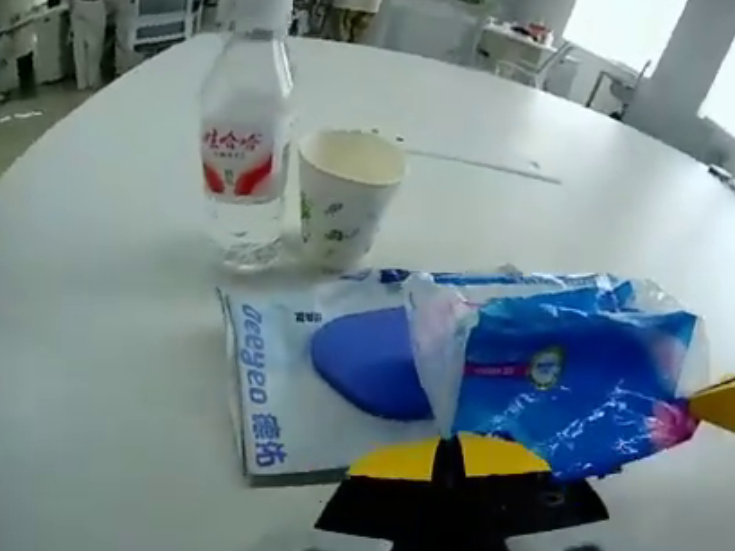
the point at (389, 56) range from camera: 80.7 cm
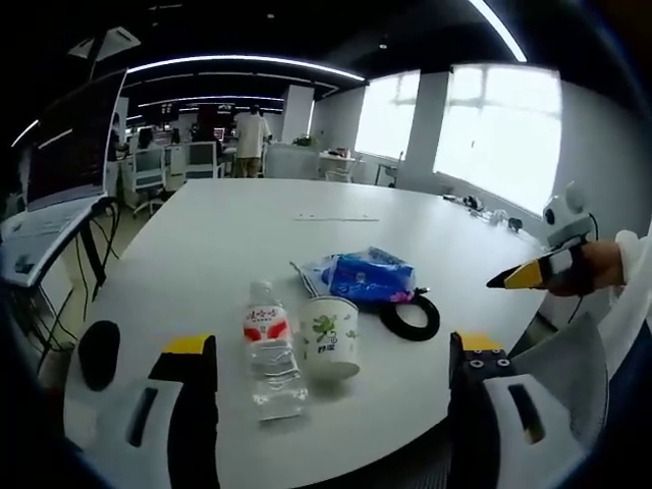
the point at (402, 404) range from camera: 17.8 cm
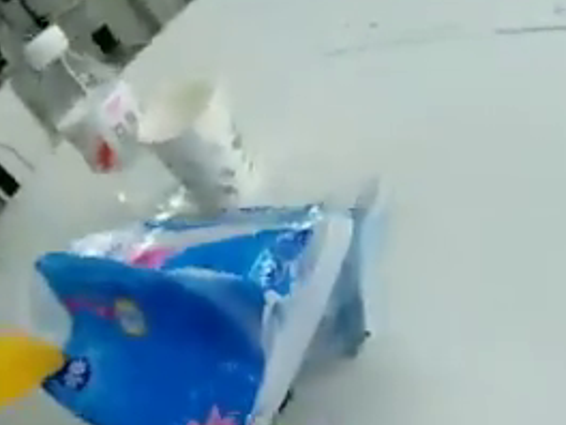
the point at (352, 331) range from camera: 19.4 cm
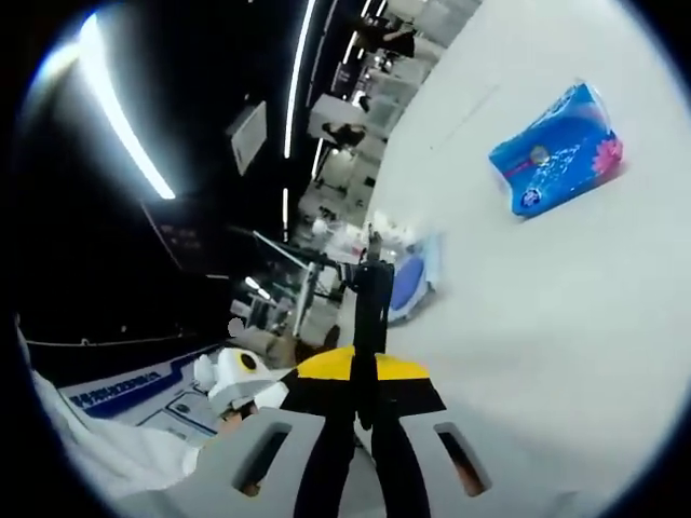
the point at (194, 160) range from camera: 229.5 cm
